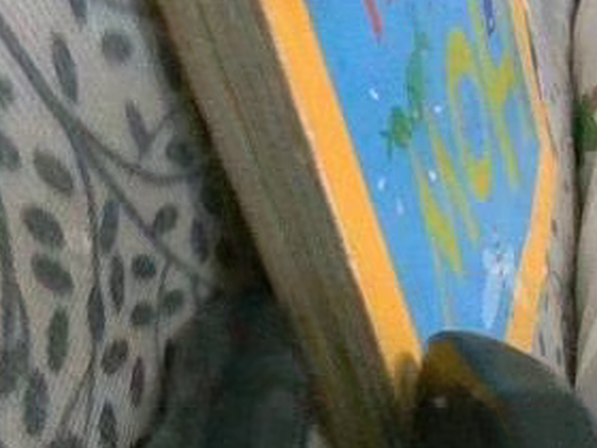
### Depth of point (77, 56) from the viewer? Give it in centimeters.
8.3 cm

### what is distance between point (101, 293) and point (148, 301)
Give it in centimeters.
0.7 cm

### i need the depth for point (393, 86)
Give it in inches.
4.7 in

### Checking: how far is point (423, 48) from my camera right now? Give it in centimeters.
13.7 cm

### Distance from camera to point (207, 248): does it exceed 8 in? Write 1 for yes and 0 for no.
0

